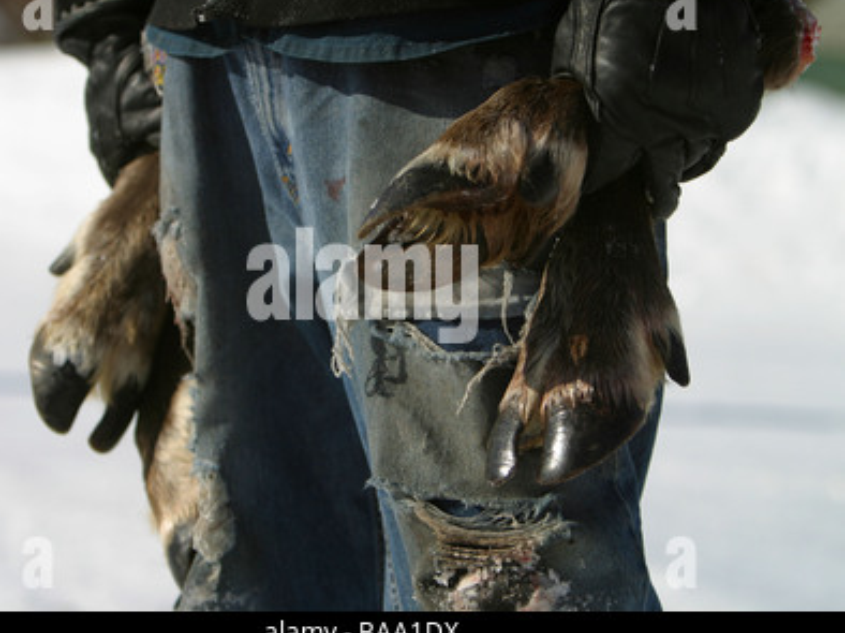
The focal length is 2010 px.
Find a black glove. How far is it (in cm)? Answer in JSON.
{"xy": [121, 106], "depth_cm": 167.4}
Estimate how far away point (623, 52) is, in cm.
130.0
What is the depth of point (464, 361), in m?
1.390
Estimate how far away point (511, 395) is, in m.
1.359
